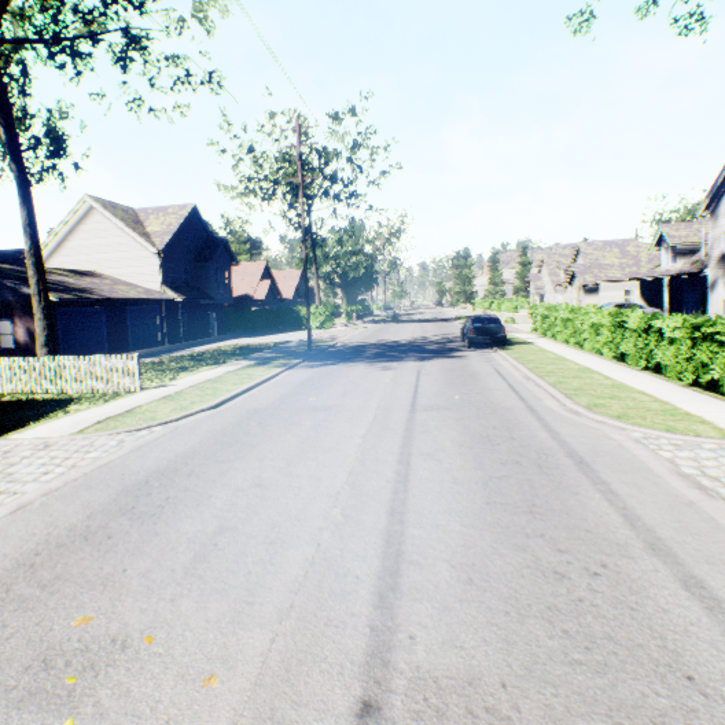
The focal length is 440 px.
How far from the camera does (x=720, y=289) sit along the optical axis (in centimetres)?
2557

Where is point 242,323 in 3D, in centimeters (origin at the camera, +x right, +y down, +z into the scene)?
(-1224, -409, 4412)

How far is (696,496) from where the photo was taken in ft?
18.8

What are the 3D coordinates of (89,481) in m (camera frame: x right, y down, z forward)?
(-4.31, 1.85, 6.96)

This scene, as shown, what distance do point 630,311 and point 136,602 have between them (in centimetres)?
1778

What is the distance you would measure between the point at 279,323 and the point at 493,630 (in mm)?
41664

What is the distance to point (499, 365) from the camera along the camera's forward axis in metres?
16.6

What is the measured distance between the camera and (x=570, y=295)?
5211cm

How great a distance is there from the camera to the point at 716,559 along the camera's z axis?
175 inches

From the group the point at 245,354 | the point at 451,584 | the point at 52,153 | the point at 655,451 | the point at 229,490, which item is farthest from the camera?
the point at 245,354

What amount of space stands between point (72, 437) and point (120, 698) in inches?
297

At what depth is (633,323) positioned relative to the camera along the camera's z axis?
14.4 metres

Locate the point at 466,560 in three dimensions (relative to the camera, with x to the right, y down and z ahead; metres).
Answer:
(1.03, 1.98, 4.58)

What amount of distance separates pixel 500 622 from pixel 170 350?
1101 inches

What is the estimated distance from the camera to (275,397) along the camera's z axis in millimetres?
12762

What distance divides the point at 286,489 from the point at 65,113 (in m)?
19.2

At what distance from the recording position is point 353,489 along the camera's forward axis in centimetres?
635

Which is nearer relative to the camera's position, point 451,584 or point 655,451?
point 451,584

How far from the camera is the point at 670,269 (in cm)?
3072

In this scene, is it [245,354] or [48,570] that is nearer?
[48,570]

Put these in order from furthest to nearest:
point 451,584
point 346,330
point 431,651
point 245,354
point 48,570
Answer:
point 346,330, point 245,354, point 48,570, point 451,584, point 431,651

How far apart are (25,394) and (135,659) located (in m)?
14.7
